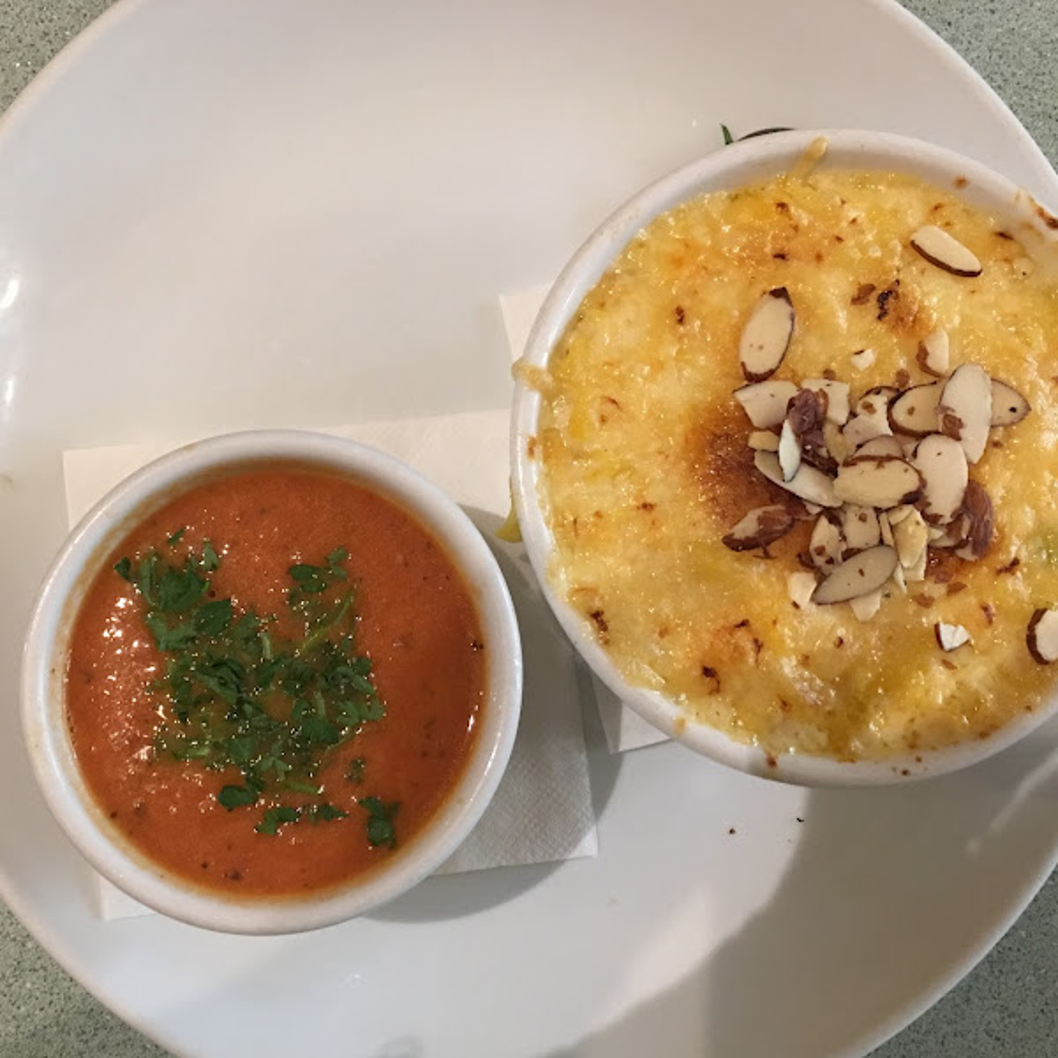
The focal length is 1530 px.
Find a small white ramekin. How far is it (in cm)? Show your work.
Location: (57, 646)
Edge pixels: (46, 801), (491, 554)
Size in pixels = sqrt((491 - 46)**2 + (801 - 554)**2) = 509 px
Real size ~ 9.4 cm
Distance from the camera = focal length * real size / size in pixels = 1530 * 9.4 / 509 = 28.3 cm
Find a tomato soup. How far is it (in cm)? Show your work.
Location: (274, 683)
Edge pixels: (178, 873), (372, 492)
Size in pixels = sqrt((372 - 178)**2 + (873 - 492)**2) = 428 px
Real size ~ 8.0 cm
Distance from the camera = focal length * real size / size in pixels = 1530 * 8.0 / 428 = 28.6 cm
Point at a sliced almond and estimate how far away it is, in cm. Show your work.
Location: (967, 409)
Edge pixels: (965, 364), (968, 461)
Size in pixels = sqrt((968 - 965)**2 + (461 - 364)**2) = 97 px
Real size ~ 1.8 cm
Distance from the camera = focal length * real size / size in pixels = 1530 * 1.8 / 97 = 28.4 cm
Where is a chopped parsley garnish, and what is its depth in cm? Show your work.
Location: (263, 685)
Edge pixels: (168, 540), (390, 847)
Size in pixels = sqrt((390 - 168)**2 + (847 - 540)**2) = 379 px
Real size ~ 7.0 cm
Distance from the camera = focal length * real size / size in pixels = 1530 * 7.0 / 379 = 28.3 cm
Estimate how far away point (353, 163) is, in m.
0.332
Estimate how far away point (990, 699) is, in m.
0.282
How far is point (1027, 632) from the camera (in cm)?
28.2
